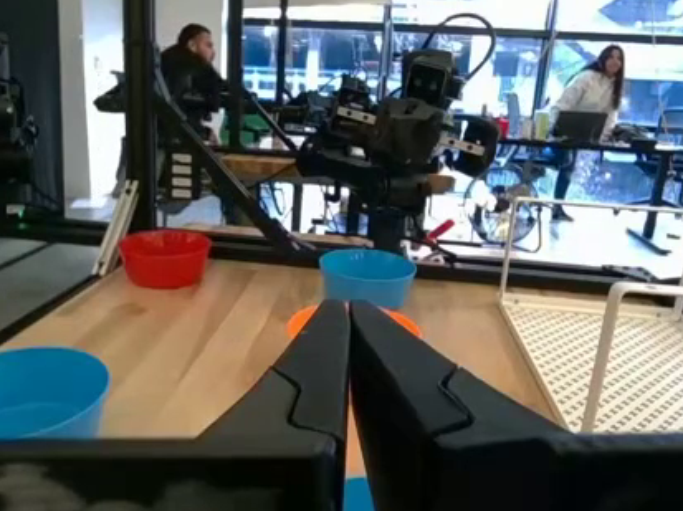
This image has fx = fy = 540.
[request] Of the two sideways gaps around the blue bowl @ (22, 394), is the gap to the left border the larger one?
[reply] no
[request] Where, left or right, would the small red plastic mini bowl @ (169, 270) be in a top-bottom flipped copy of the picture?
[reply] left
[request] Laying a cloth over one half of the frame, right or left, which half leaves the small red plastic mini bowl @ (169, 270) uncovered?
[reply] right
